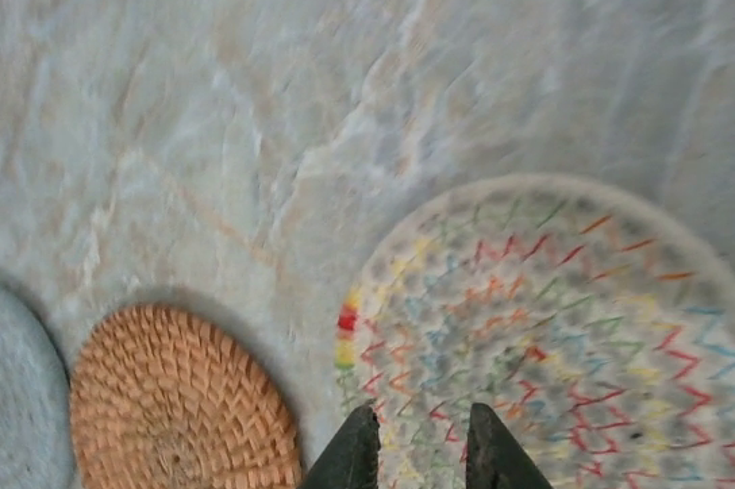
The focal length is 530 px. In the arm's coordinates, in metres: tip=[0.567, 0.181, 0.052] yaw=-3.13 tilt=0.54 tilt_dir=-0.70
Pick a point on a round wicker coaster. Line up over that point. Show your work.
Round wicker coaster: pixel (184, 431)
Going straight down, the gripper lands at: (484, 366)
Error right in the image ≈ -0.102 m
Error up in the image ≈ -0.038 m
Image right, in the arm's axes = (cos(yaw), sin(yaw)) = (cos(-3.13), sin(-3.13)) = (-1.000, -0.012)
Image up, in the arm's axes = (-sin(yaw), cos(yaw)) = (0.012, -1.000)
Move = error right × image right + error up × image up = -0.102 × (-1.000, -0.012) + (-0.038) × (0.012, -1.000) = (0.102, 0.039) m
New position = tip + move = (0.567, 0.181) + (0.102, 0.039) = (0.669, 0.220) m
Distance to move = √(0.102² + 0.039²) = 0.109 m
Lined up before the move (within 0.02 m)? 0.109 ≥ 0.02, so no
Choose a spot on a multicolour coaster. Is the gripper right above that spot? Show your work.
Multicolour coaster: pixel (547, 299)
Going straight down, the gripper lands at: (484, 366)
Error right in the image ≈ 0.014 m
Error up in the image ≈ 0.017 m
Image right, in the arm's axes = (cos(yaw), sin(yaw)) = (cos(-3.13), sin(-3.13)) = (-1.000, -0.012)
Image up, in the arm's axes = (-sin(yaw), cos(yaw)) = (0.012, -1.000)
Move = error right × image right + error up × image up = 0.014 × (-1.000, -0.012) + 0.017 × (0.012, -1.000) = (-0.014, -0.017) m
New position = tip + move = (0.567, 0.181) + (-0.014, -0.017) = (0.553, 0.164) m
Distance to move = √((-0.014)² + (-0.017)²) = 0.022 m
Lined up (within 0.02 m)? 0.022 ≥ 0.02, so no
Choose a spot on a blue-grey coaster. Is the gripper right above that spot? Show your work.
Blue-grey coaster: pixel (22, 445)
Going straight down, the gripper lands at: (484, 366)
Error right in the image ≈ -0.196 m
Error up in the image ≈ -0.063 m
Image right, in the arm's axes = (cos(yaw), sin(yaw)) = (cos(-3.13), sin(-3.13)) = (-1.000, -0.012)
Image up, in the arm's axes = (-sin(yaw), cos(yaw)) = (0.012, -1.000)
Move = error right × image right + error up × image up = -0.196 × (-1.000, -0.012) + (-0.063) × (0.012, -1.000) = (0.195, 0.065) m
New position = tip + move = (0.567, 0.181) + (0.195, 0.065) = (0.762, 0.246) m
Distance to move = √(0.195² + 0.065²) = 0.206 m
Lined up (within 0.02 m)? 0.206 ≥ 0.02, so no
